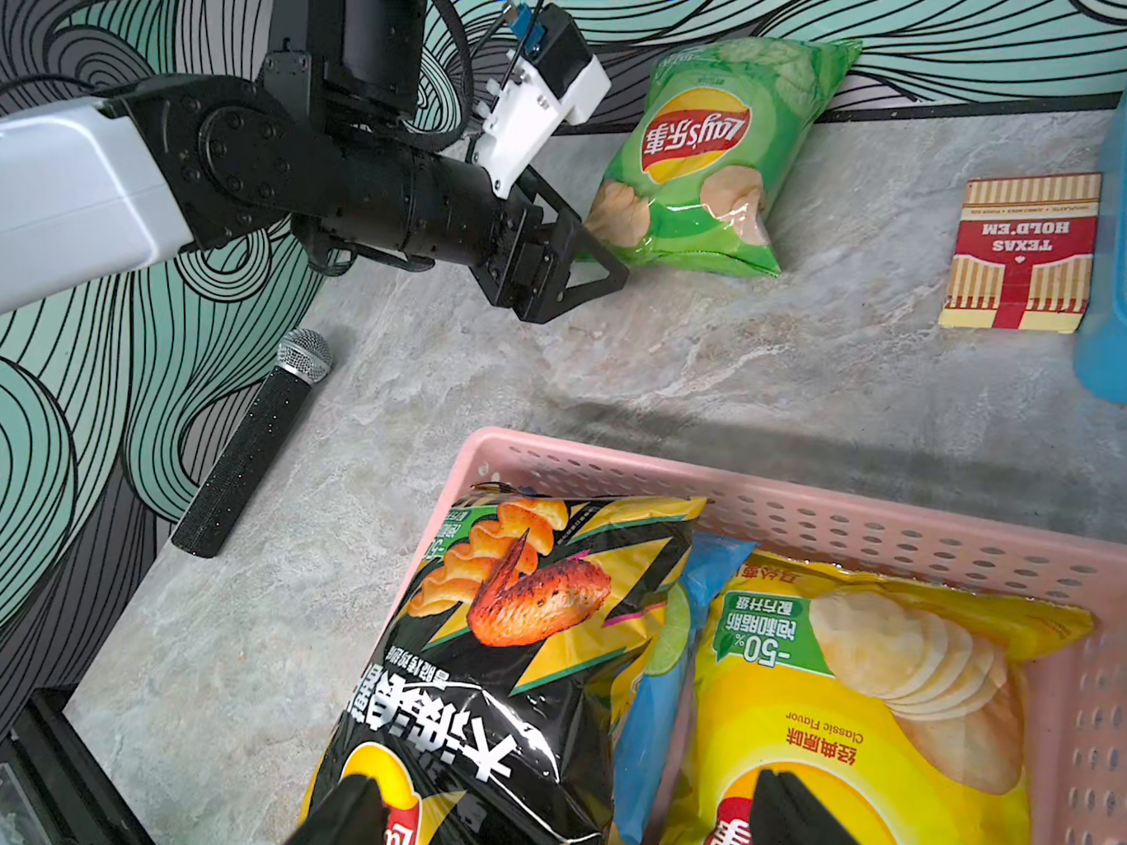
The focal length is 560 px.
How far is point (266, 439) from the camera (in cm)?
54.1
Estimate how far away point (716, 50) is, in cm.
42.8
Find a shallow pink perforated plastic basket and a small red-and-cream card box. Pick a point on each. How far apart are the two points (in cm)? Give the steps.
Shallow pink perforated plastic basket: at (1117, 695), depth: about 21.4 cm
Small red-and-cream card box: at (1030, 221), depth: about 32.4 cm
Offset across the image: about 22.9 cm
Depth offset = 32.4 - 21.4 = 11.0 cm
Straight-line distance = sqrt(offset across the image^2 + depth offset^2) = sqrt(22.9^2 + 11.0^2) = 25.4 cm
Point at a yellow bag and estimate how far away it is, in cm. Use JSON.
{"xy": [859, 682], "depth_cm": 23.4}
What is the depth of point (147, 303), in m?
0.559
